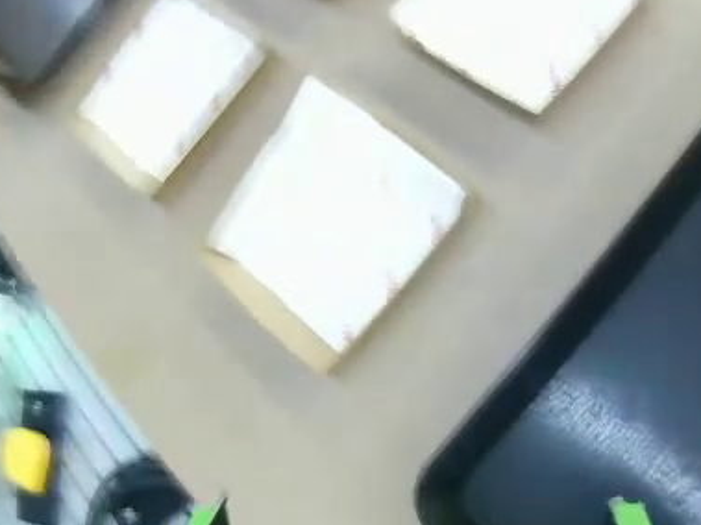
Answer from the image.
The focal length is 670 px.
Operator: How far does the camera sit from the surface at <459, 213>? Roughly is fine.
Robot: 41 centimetres
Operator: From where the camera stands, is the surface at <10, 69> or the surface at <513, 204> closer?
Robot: The surface at <513, 204>
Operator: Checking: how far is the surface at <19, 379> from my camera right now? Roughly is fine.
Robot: 71 centimetres
